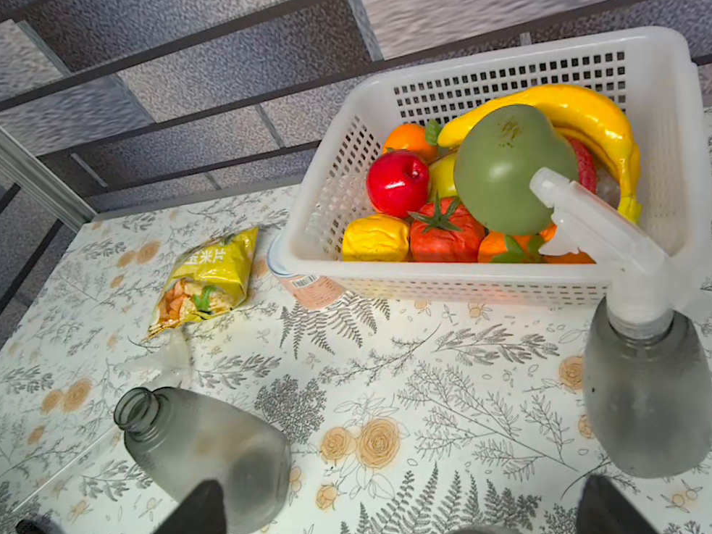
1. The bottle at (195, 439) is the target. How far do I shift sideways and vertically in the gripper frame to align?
Move the gripper 14.4 cm left and 18.8 cm down.
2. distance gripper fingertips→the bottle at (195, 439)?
That's about 29.7 cm.
